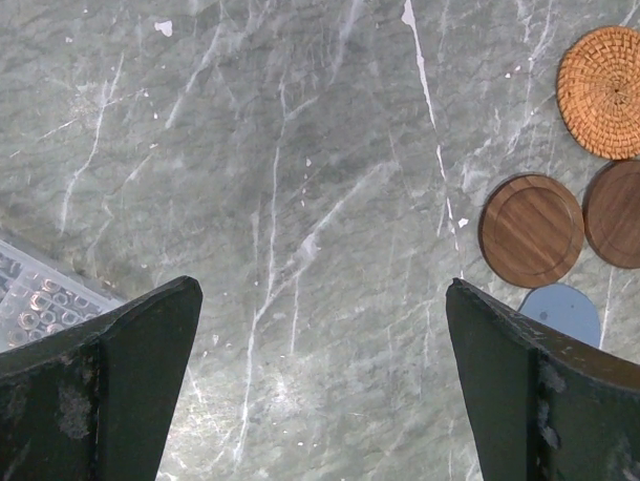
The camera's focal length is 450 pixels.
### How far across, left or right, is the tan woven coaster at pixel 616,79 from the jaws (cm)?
right: 23.1 centimeters

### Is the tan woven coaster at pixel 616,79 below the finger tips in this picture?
no

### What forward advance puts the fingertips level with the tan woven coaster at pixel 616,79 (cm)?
about 25.0 centimeters

